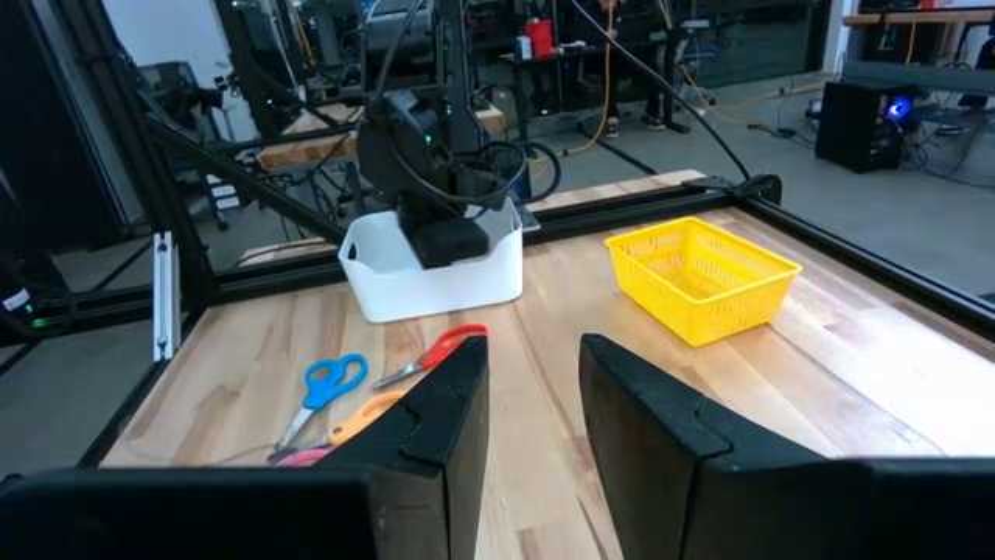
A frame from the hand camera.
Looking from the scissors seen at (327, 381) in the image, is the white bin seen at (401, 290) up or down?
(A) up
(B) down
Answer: (A)
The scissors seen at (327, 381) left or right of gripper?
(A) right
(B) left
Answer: (B)
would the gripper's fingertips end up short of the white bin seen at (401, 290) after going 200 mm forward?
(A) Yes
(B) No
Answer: (A)
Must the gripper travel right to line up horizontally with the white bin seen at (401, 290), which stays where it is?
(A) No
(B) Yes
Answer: (A)
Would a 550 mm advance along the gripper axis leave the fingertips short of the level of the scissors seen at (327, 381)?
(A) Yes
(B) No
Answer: (B)
